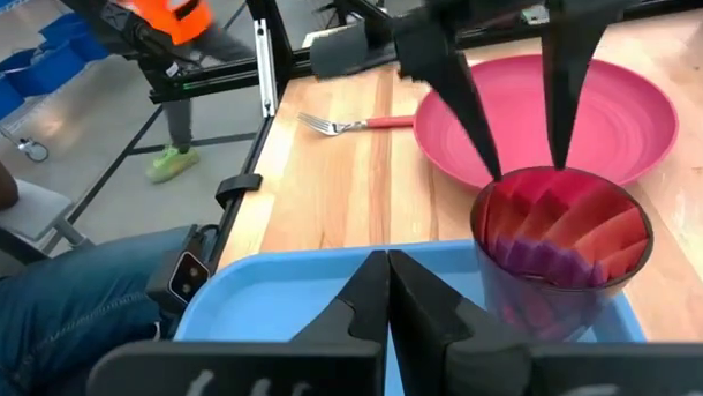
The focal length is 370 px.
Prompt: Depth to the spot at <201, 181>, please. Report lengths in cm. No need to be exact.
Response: 187 centimetres.

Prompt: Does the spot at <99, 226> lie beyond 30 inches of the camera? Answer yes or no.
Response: Yes.

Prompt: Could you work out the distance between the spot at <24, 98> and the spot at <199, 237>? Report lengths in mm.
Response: 3331 millimetres.

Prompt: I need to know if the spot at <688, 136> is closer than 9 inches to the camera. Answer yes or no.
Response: No.

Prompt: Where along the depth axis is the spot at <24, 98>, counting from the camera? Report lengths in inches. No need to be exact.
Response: 107 inches.

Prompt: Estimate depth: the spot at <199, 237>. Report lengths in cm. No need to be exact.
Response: 39 centimetres.

